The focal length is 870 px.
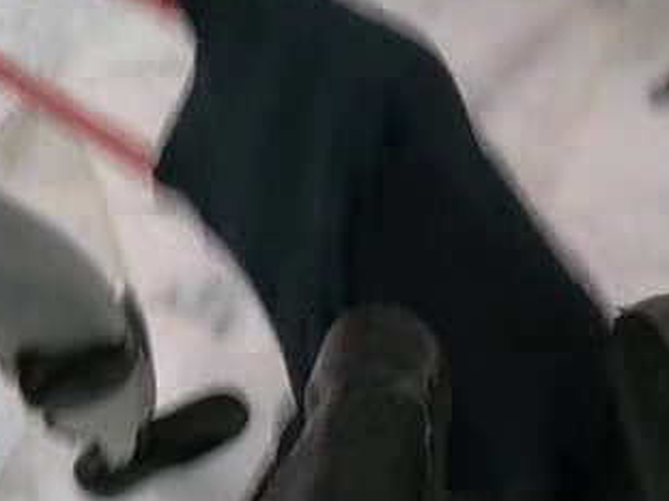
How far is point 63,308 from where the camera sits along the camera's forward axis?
0.567m

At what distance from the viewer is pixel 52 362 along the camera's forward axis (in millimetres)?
593

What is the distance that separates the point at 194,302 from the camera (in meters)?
1.062

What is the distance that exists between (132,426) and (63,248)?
265 millimetres

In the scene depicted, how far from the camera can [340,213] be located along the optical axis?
20.3 centimetres

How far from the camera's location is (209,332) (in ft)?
3.399

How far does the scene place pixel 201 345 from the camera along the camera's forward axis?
1029 mm

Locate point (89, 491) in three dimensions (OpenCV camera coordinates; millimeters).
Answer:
(-254, 252, 933)

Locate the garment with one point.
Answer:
[390, 233]

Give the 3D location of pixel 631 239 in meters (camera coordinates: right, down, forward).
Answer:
(0.359, -0.015, 1.020)

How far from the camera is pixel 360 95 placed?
21.5 cm

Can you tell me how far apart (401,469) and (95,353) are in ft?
1.878

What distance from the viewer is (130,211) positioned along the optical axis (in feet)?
3.759

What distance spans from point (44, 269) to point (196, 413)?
0.400 metres

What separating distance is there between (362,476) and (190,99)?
200 mm
